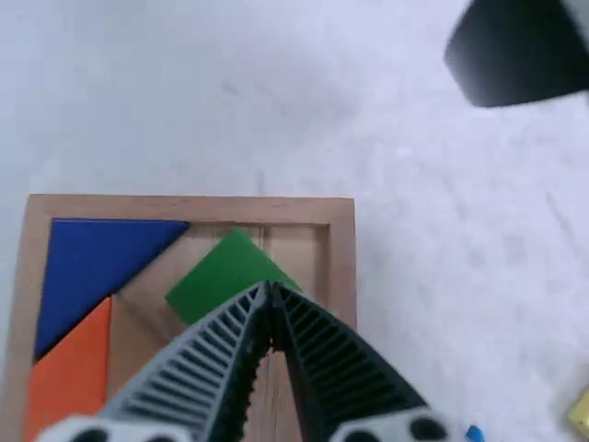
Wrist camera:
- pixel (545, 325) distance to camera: 157 mm.
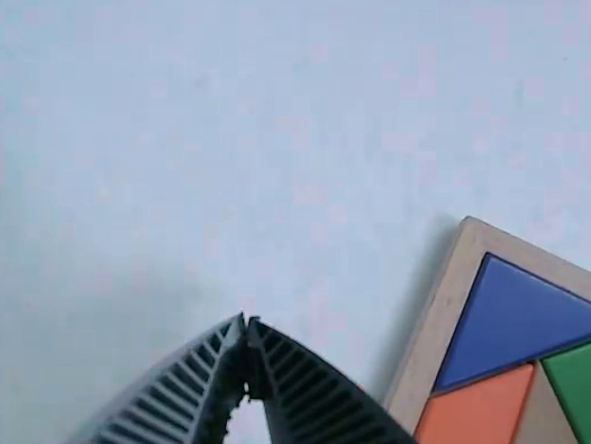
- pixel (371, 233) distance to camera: 172 mm.
